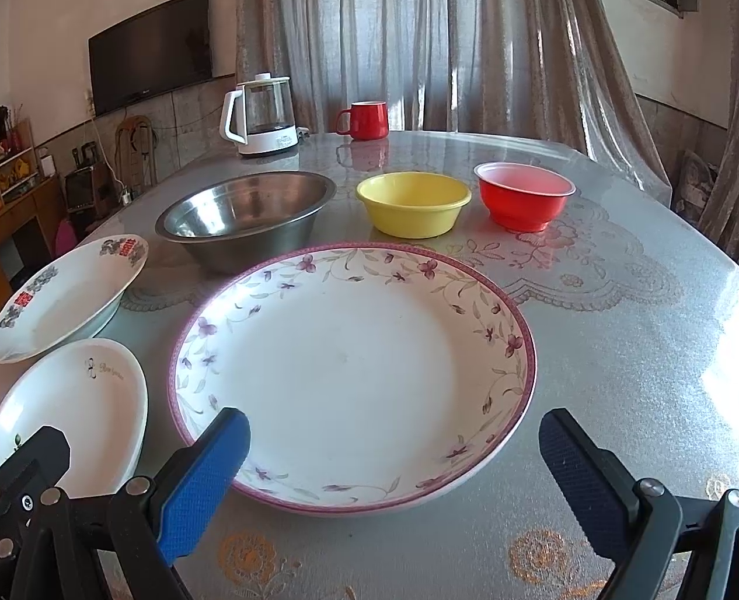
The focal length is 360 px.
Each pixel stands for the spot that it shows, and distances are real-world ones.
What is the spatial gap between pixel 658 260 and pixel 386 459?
0.371 meters

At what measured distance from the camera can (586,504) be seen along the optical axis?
0.219 ft

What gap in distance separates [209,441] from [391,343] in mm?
147

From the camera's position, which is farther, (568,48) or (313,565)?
(568,48)

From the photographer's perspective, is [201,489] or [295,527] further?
[295,527]

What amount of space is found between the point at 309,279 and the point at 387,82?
69.48 inches

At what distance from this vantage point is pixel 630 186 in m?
0.534

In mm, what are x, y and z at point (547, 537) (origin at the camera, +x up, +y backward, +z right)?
(-105, -117, 76)

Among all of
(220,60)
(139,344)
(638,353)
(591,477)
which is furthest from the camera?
(220,60)

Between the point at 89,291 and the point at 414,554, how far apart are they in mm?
368

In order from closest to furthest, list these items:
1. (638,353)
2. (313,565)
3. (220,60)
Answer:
(313,565) → (638,353) → (220,60)

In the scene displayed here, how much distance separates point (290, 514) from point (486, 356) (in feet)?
0.452

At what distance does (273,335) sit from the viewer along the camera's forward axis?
0.749 feet

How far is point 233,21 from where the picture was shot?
1.456 m

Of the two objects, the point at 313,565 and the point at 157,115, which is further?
the point at 157,115

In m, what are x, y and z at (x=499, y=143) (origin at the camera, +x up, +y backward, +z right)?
(0.372, -0.751, 0.302)

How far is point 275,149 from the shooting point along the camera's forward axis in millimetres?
684

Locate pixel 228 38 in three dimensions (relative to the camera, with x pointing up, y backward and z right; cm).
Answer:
(148.2, -152.5, -83.2)

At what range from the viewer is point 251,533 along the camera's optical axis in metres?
0.129

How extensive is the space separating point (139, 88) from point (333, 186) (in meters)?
2.318

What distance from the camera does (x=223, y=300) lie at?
23.1cm

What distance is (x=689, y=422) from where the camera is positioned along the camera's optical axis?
147 mm

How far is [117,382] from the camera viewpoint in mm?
185
